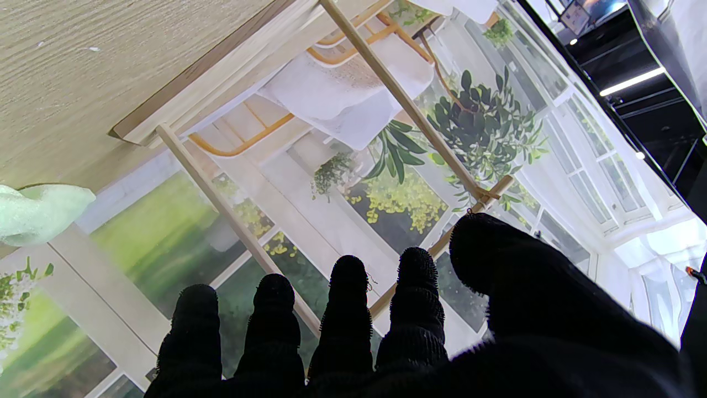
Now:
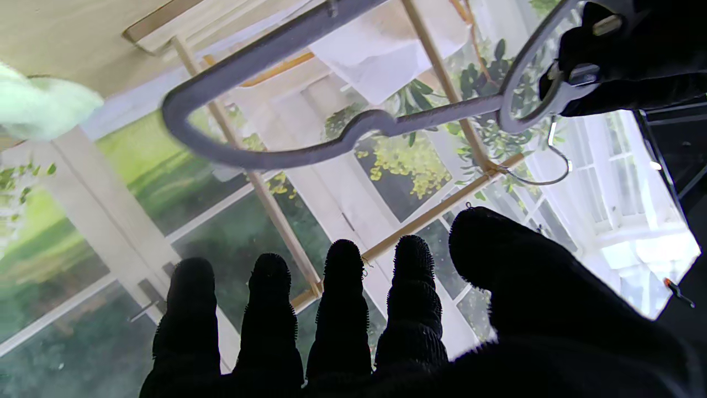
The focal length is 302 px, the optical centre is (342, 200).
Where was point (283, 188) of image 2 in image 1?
[283, 247]
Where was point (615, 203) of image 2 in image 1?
[614, 201]
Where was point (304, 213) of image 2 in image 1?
[308, 268]
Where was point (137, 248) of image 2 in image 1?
[141, 337]
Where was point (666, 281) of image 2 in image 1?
[688, 269]
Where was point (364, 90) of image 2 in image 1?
[346, 139]
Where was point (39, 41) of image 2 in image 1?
[28, 154]
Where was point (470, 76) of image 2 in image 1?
[444, 108]
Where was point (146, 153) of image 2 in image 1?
[142, 237]
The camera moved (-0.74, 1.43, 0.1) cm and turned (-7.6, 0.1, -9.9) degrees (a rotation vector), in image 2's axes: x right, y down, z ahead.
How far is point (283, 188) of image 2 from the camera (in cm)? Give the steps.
Match in image 1: (283, 247)
Lens distortion: small
With the camera's turn undone = (283, 247) rotated by (7.6, -0.1, 9.9) degrees = (279, 196)
Parallax in y = 196 − 188 = 8 px, too small to triangulate
Depth by eye ≈ 51.4 cm
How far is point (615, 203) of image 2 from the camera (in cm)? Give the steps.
Match in image 1: (614, 201)
Lens distortion: small
With the camera's turn undone = (614, 201) rotated by (7.6, -0.1, 9.9) degrees = (612, 208)
Parallax in y = 208 − 203 = 5 px, too small to triangulate
Depth by eye ≈ 82.7 cm
